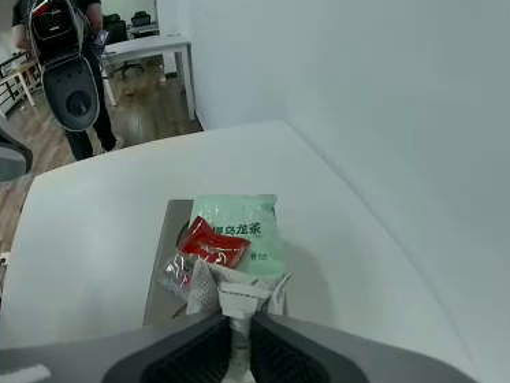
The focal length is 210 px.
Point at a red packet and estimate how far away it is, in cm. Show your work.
Location: (212, 246)
Edges: (186, 232), (240, 260)
Size in pixels = √((240 − 186)² + (260 − 232)²) = 61 px
True size ≈ 5.4 cm
Depth = focal length × true size / size in pixels = 210 × 5.4 / 61 = 18.6 cm
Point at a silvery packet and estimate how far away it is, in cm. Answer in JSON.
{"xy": [177, 272], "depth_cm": 17.3}
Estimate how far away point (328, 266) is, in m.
0.26
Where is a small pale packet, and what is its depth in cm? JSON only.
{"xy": [235, 301], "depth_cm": 10.6}
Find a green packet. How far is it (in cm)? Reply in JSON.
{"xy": [241, 229], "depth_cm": 19.4}
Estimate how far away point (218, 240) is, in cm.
17.9
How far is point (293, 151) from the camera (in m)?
0.41
